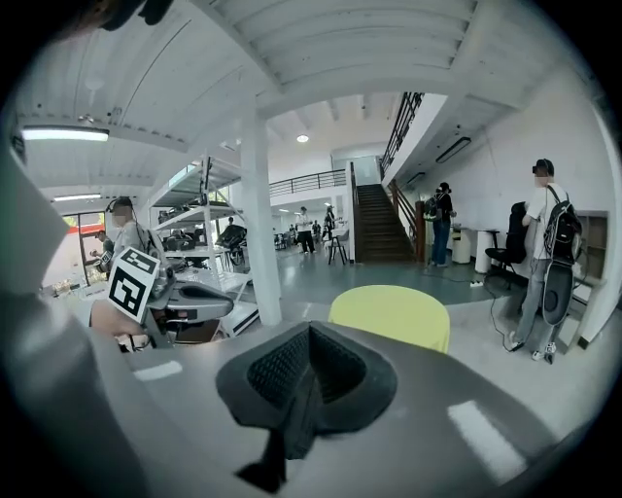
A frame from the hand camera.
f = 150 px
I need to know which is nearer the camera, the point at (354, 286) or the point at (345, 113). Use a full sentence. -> Depth-wise, of the point at (354, 286) and the point at (345, 113), the nearer is the point at (354, 286).
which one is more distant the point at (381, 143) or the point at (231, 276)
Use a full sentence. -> Of the point at (381, 143) and the point at (231, 276), the one sitting further away is the point at (381, 143).
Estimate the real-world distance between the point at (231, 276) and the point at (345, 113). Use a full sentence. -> The 3D distance between the point at (231, 276) and the point at (345, 113) comes to 837 centimeters.
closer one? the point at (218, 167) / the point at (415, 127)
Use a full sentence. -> Of the point at (218, 167) and the point at (415, 127), nearest the camera position is the point at (218, 167).
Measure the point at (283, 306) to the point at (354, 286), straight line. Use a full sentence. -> distance from the point at (283, 306) to the point at (354, 286) is roughly 109 centimeters
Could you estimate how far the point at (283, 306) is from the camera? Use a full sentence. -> From where the picture was taken, the point at (283, 306) is about 191 centimeters away.
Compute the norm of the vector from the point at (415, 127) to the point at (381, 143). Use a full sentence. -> The 3D distance between the point at (415, 127) and the point at (381, 143) comes to 562 centimeters.
